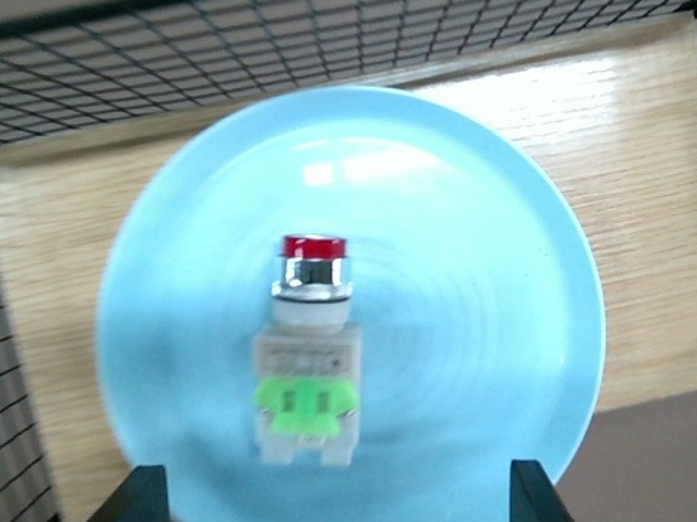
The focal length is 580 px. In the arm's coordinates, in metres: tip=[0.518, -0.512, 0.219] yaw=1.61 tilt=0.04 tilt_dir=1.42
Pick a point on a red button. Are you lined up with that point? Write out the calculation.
Red button: at (299, 246)
Going straight down, the gripper lands at: (344, 418)
Error right in the image ≈ -0.015 m
Error up in the image ≈ 0.062 m
Image right, in the arm's axes = (cos(yaw), sin(yaw)) = (cos(1.61), sin(1.61)) = (-0.039, 0.999)
Image up, in the arm's axes = (-sin(yaw), cos(yaw)) = (-0.999, -0.039)
Move = error right * image right + error up * image up = -0.015 * (-0.039, 0.999) + 0.062 * (-0.999, -0.039) = (-0.061, -0.017) m
Goal = tip + move = (0.518, -0.512) + (-0.061, -0.017) = (0.457, -0.529) m
Length of the move = sqrt((-0.061)^2 + (-0.017)^2) = 0.063 m
Lined up (within 0.02 m)? 0.063 >= 0.02, so no
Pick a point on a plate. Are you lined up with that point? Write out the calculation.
Plate: at (479, 301)
Going straight down, the gripper lands at: (344, 418)
Error right in the image ≈ 0.052 m
Error up in the image ≈ 0.038 m
Image right, in the arm's axes = (cos(yaw), sin(yaw)) = (cos(1.61), sin(1.61)) = (-0.039, 0.999)
Image up, in the arm's axes = (-sin(yaw), cos(yaw)) = (-0.999, -0.039)
Move = error right * image right + error up * image up = 0.052 * (-0.039, 0.999) + 0.038 * (-0.999, -0.039) = (-0.040, 0.050) m
Goal = tip + move = (0.518, -0.512) + (-0.040, 0.050) = (0.478, -0.462) m
Length of the move = sqrt((-0.040)^2 + 0.050^2) = 0.064 m
Lined up (within 0.02 m)? 0.064 >= 0.02, so no
